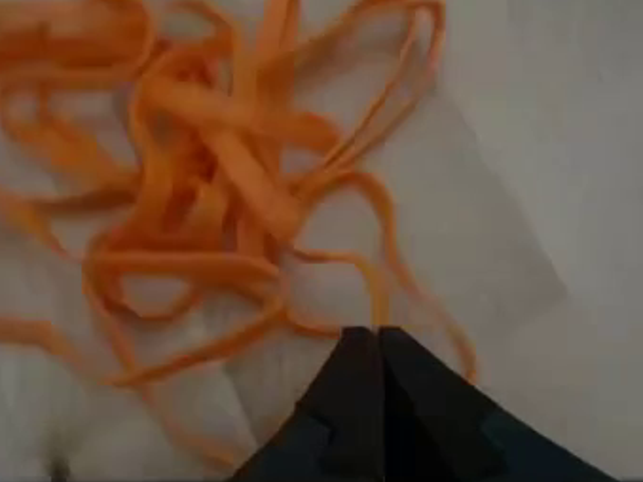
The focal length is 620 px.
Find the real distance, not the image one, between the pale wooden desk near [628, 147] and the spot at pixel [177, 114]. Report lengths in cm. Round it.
13 centimeters
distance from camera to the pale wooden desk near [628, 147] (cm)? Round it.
18 centimeters
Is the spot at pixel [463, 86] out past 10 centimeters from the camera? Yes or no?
Yes
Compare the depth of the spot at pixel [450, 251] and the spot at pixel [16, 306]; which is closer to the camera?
The spot at pixel [16, 306]
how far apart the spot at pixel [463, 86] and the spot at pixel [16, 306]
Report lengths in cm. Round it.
13 centimeters
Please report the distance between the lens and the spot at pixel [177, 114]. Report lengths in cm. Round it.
14 centimeters
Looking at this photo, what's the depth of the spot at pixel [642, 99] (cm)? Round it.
18 centimeters
